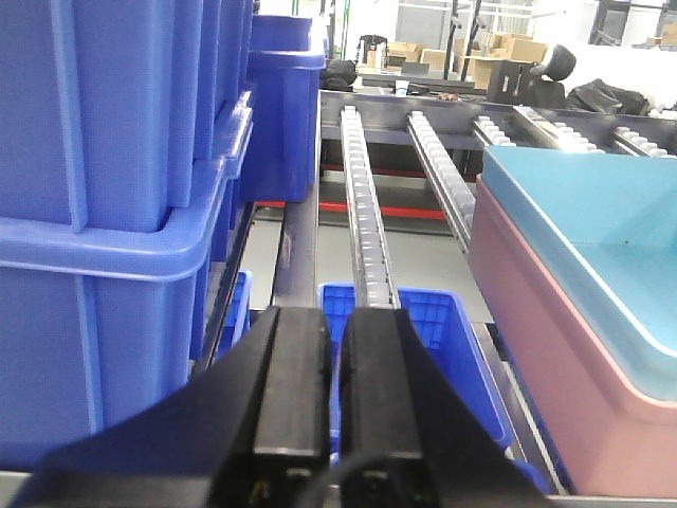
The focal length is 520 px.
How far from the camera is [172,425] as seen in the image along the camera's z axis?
0.07 m

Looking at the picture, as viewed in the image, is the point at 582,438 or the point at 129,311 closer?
the point at 129,311

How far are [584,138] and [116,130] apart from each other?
101.6cm

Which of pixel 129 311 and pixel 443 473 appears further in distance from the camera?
pixel 129 311

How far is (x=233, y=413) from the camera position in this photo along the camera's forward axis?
0.07m

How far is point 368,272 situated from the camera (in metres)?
0.54

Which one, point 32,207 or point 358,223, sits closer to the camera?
point 32,207

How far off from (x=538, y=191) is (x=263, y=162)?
302 millimetres

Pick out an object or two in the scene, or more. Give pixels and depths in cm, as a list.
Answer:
- dark blue bins (107, 191): 23.3 cm

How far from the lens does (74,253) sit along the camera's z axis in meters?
0.23

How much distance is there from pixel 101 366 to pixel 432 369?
0.23 m

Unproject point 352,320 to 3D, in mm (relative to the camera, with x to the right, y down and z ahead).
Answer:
(5, 18, 105)

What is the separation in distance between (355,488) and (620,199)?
0.55 metres

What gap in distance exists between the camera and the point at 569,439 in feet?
1.12

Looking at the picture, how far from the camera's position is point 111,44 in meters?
0.21

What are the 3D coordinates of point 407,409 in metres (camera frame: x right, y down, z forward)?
(0.012, 0.027, 0.079)

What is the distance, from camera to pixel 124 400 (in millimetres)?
284

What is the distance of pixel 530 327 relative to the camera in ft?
1.32
